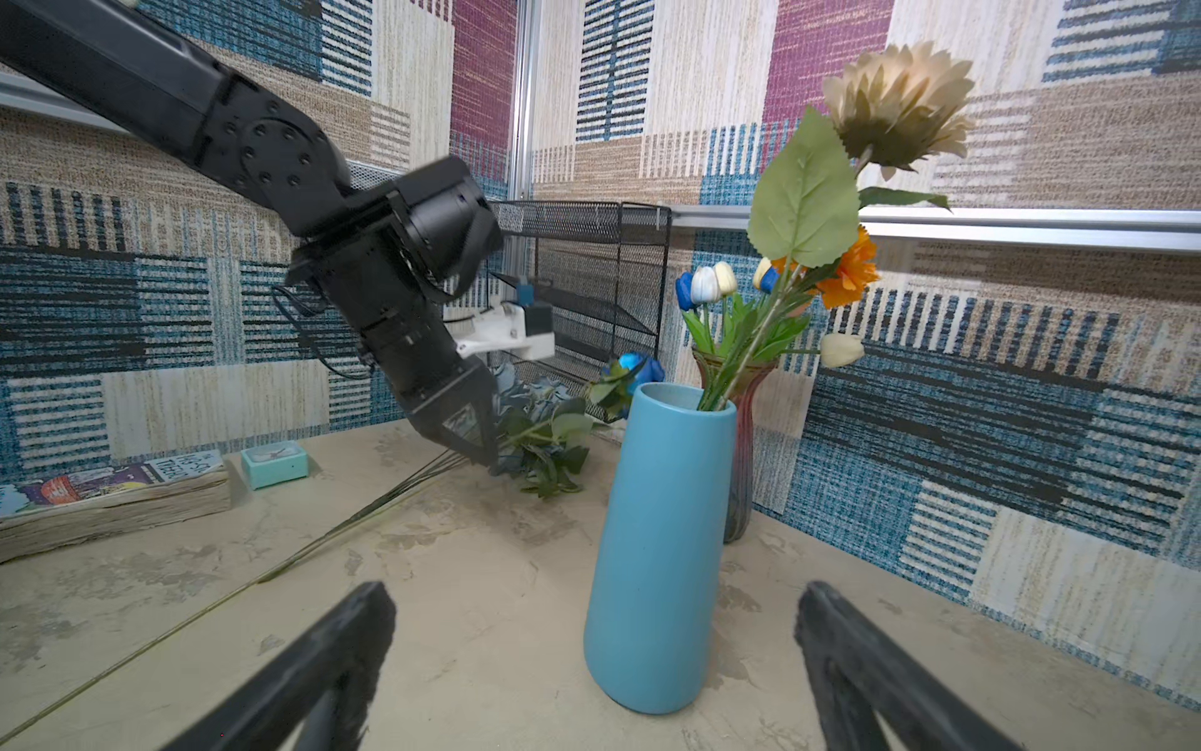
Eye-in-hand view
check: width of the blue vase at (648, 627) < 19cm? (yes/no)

yes

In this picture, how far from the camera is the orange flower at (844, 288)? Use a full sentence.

The range from the camera to the orange flower at (844, 288) is 29.4cm.

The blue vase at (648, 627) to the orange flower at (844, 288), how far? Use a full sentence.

The estimated distance from the orange flower at (844, 288) to the blue vase at (648, 627) is 26.0cm.

